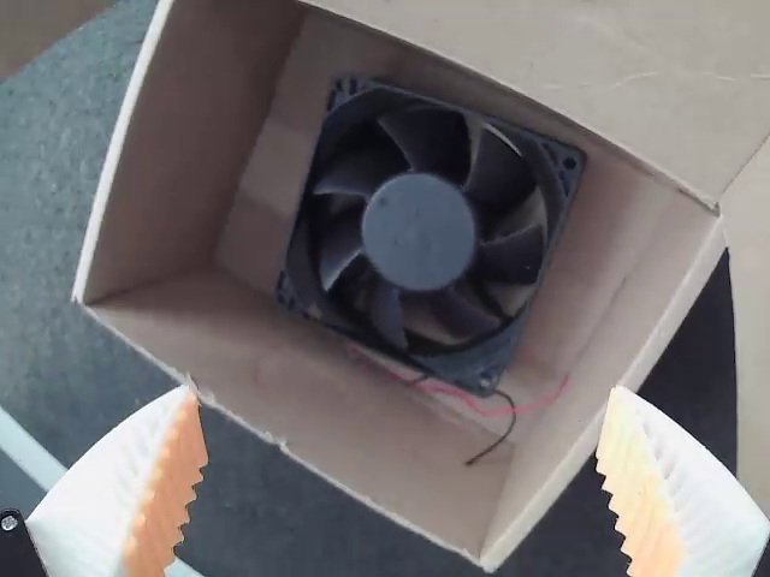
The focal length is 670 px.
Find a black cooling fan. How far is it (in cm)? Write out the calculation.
Position in the image: (427, 235)
Opposite edges: (374, 348), (465, 111)
Span in the image = √((465 - 374)² + (348 - 111)²) = 254 px
Actual span ≈ 9.2 cm
Distance from the camera = focal length × actual span / span in the image = 670 × 9.2 / 254 = 24.3 cm
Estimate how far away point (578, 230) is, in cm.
24.1
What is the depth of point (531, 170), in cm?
22.0
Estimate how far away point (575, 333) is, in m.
0.251
